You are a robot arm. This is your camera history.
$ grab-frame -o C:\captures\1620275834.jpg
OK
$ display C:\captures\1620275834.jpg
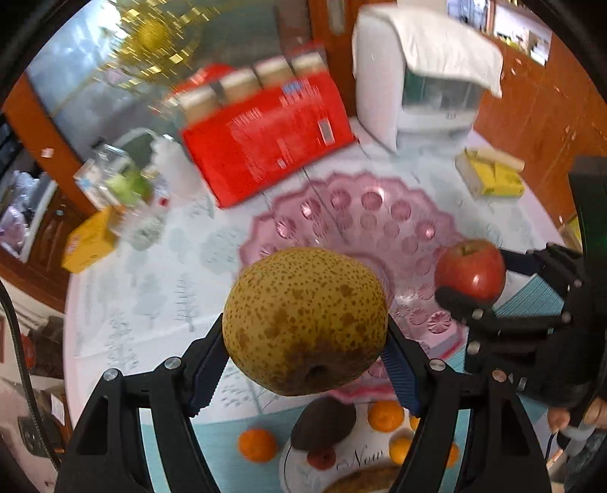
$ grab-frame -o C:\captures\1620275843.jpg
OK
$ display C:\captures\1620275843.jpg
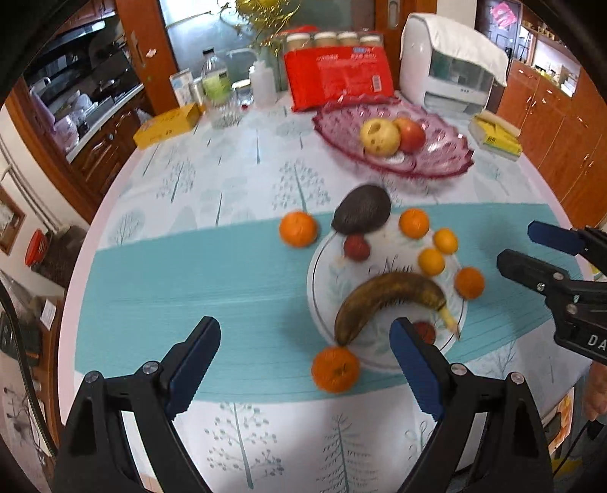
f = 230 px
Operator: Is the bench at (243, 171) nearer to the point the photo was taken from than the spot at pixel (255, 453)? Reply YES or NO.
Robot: NO
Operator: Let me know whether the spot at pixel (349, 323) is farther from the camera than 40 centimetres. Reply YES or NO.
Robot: NO
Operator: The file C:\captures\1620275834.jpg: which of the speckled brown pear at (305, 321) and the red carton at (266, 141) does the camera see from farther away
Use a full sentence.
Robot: Between the speckled brown pear at (305, 321) and the red carton at (266, 141), the one lying at greater depth is the red carton.
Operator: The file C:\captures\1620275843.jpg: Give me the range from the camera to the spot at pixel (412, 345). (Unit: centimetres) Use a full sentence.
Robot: Along the camera's viewing axis, the spot at pixel (412, 345) is 9 centimetres out.
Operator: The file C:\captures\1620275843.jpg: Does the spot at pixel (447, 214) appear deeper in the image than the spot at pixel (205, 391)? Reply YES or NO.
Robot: YES
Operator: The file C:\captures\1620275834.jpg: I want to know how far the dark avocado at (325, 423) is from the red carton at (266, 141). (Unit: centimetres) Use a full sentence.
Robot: Going straight from the dark avocado at (325, 423) to the red carton at (266, 141) covers 37 centimetres.
